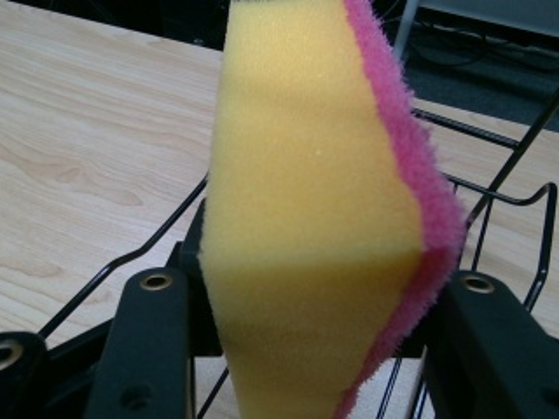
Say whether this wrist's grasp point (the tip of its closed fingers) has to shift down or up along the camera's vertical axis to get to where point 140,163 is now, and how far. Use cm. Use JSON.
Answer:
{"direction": "up", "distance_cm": 3.7}

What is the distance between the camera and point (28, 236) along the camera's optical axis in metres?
0.210

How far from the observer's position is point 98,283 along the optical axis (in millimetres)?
189

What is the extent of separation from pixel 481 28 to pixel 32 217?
186.2cm

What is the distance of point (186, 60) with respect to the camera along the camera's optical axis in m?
0.333

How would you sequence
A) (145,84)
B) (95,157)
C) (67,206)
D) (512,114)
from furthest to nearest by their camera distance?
(512,114) > (145,84) > (95,157) > (67,206)

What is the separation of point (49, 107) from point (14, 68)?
0.075 metres

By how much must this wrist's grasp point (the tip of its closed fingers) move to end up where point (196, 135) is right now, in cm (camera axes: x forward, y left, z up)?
(15.7, 6.3, 6.0)

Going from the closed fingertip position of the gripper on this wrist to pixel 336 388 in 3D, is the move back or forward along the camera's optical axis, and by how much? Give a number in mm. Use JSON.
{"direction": "back", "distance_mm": 48}

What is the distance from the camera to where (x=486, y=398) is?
0.054m

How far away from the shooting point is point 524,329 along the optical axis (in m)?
0.062

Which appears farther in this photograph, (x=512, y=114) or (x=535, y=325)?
(x=512, y=114)

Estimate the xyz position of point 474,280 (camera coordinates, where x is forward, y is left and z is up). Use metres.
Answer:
(0.077, -0.038, -0.014)

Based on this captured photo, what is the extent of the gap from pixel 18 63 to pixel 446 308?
0.393m

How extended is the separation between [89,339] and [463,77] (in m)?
1.698

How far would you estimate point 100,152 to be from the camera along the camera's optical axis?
0.838 feet

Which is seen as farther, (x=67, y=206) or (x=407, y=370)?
(x=67, y=206)

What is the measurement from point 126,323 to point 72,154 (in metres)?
0.232

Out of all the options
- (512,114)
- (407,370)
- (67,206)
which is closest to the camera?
(407,370)

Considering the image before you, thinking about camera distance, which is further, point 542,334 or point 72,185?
point 72,185

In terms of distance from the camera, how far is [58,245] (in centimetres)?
20.7

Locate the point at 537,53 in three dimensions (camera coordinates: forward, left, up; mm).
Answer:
(1584, -1049, 639)

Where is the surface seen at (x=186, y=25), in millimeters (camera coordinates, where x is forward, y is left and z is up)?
(1396, 349, 688)

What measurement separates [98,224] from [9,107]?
6.01 inches

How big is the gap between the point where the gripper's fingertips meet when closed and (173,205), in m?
0.135

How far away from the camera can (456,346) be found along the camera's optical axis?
65 mm

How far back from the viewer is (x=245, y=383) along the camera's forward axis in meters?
0.066
